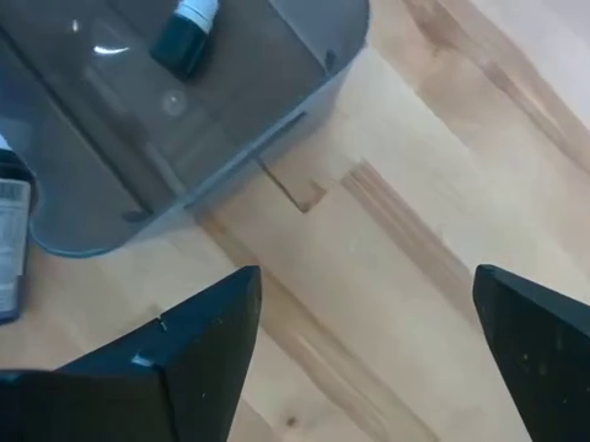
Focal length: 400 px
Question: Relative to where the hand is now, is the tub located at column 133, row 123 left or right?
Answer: left

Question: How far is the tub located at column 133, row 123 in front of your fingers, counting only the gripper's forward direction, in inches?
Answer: 4.7 in

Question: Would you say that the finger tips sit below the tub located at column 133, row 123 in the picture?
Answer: yes

